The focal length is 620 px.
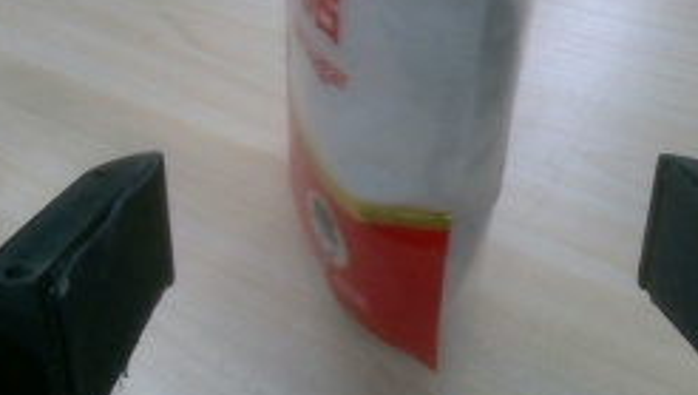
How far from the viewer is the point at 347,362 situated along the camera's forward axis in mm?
184

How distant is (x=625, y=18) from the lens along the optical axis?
0.34 metres

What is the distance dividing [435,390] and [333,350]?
0.03 meters

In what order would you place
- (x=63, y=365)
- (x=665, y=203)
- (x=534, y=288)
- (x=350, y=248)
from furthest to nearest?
1. (x=534, y=288)
2. (x=350, y=248)
3. (x=665, y=203)
4. (x=63, y=365)

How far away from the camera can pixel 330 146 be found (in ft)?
0.47

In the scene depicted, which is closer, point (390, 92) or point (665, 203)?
point (665, 203)

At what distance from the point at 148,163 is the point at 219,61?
22.3 cm

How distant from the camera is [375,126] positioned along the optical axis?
0.13 meters

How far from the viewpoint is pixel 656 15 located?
0.34 metres

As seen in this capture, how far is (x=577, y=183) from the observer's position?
0.784ft

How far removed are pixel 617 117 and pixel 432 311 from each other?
6.37 inches

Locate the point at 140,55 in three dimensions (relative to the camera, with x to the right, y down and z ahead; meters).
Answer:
(-0.105, -0.072, 0.305)

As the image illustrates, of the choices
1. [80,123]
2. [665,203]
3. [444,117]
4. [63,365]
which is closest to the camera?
[63,365]

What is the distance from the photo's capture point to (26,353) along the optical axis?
6.6 cm

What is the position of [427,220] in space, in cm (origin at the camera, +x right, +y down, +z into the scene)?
(1.7, 0.5, 13.5)

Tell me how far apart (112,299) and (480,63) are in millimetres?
71

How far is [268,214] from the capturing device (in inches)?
8.91

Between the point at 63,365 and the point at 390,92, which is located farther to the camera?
the point at 390,92

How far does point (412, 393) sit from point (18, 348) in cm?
12.9

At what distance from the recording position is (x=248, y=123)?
0.27 metres

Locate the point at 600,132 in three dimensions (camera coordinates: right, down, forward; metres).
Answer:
(0.107, -0.028, 0.262)

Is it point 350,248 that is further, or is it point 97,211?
point 350,248

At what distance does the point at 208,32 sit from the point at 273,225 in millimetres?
148
